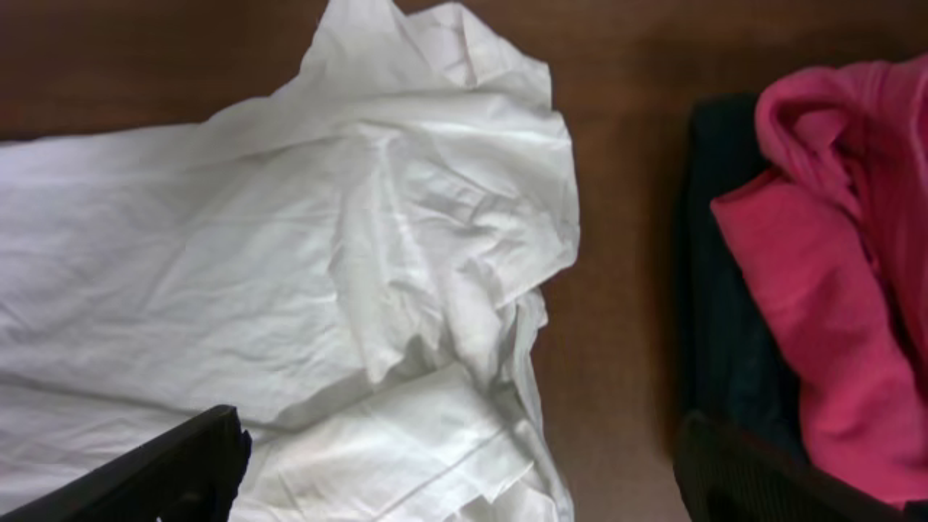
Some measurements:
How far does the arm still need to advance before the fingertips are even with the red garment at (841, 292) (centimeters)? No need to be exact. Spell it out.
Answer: thirteen centimetres
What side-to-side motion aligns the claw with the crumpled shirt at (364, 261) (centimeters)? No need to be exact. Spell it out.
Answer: left by seven centimetres
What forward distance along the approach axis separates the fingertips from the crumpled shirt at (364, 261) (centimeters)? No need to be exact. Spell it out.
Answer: twenty-two centimetres
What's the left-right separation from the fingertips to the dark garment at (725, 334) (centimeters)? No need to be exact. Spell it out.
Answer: right by fourteen centimetres
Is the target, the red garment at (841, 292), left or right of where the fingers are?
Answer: right
